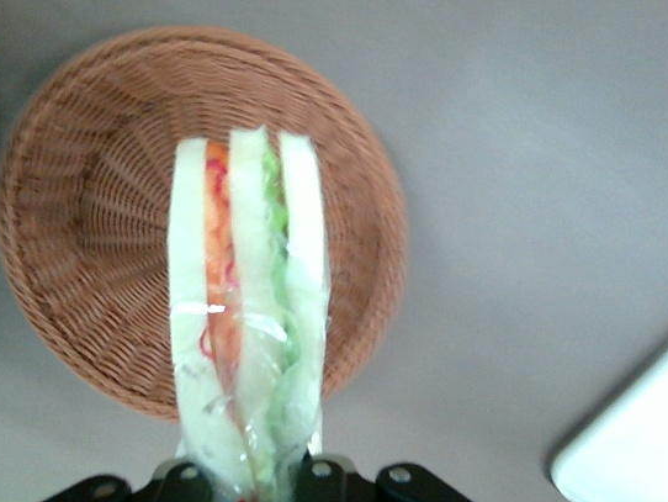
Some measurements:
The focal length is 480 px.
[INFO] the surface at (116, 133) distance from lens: 35.0 cm
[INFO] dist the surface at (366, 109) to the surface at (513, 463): 34.1 cm
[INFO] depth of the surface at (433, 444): 43.3 cm
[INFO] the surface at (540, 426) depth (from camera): 42.7 cm
